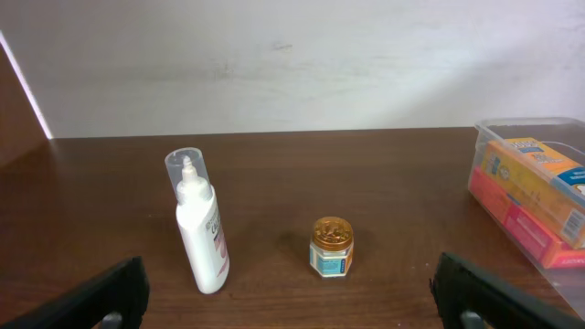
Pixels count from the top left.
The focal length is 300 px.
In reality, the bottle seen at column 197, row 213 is 3.4 centimeters wide.
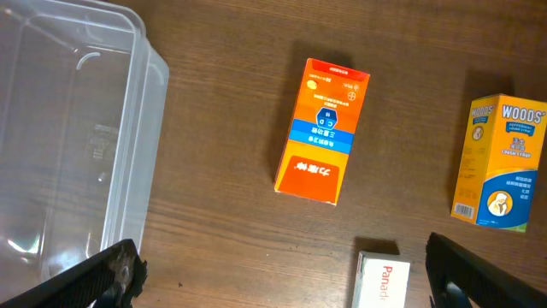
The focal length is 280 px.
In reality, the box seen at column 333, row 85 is 6.6 centimeters wide.
